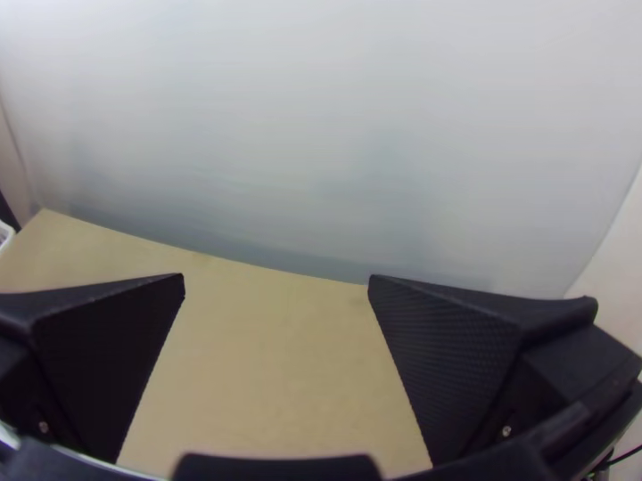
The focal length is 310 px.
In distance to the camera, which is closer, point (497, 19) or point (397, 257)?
point (497, 19)

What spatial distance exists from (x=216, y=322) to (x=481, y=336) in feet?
1.550

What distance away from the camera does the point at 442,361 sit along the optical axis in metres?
0.070

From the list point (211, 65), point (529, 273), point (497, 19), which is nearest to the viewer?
point (497, 19)

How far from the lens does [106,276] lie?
49.9cm

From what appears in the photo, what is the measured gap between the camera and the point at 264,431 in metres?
0.351

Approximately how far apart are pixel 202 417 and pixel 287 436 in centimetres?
11.9

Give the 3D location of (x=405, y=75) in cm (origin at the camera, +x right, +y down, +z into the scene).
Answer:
(13.4, -24.1, 40.0)

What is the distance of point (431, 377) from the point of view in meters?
0.074

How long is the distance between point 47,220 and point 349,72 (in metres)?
0.839

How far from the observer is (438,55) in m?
0.367

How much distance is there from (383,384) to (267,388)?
16.8cm

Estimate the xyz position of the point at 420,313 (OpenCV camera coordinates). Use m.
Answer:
(0.028, 0.020, 0.081)

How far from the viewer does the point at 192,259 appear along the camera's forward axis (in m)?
0.559

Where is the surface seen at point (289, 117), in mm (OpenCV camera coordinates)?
(-50, -206, 483)

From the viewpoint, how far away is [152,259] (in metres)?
0.548

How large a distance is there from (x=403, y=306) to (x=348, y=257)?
591mm

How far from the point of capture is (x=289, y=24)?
369 mm

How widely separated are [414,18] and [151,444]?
2.297 ft

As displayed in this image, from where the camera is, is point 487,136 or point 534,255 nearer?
point 487,136

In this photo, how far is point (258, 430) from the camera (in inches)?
13.82

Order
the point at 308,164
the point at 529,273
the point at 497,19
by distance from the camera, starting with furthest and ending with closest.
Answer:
the point at 529,273, the point at 308,164, the point at 497,19

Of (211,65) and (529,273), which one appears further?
(529,273)
